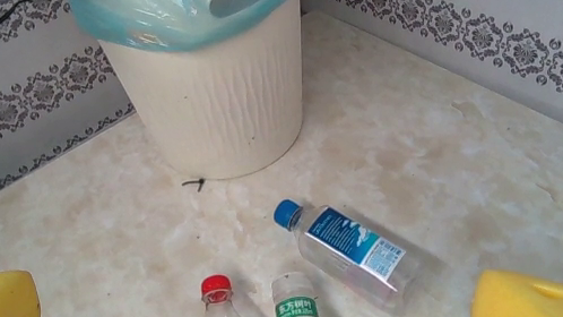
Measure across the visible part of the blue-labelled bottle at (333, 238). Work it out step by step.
Actual size ≈ 15.7 cm
Opposite edges: (278, 205), (410, 285)
Size in the image = √((410 − 278)² + (285 − 205)²) = 154 px
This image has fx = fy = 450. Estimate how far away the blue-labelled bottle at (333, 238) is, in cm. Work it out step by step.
Depth = focal length × actual size ÷ size in the image = 450 × 15.7 ÷ 154 = 45.9 cm
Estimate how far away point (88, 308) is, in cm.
49.1
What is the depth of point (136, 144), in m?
0.672
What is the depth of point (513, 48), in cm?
58.5
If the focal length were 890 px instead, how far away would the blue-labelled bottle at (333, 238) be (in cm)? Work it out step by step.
Depth = focal length × actual size ÷ size in the image = 890 × 15.7 ÷ 154 = 90.7 cm
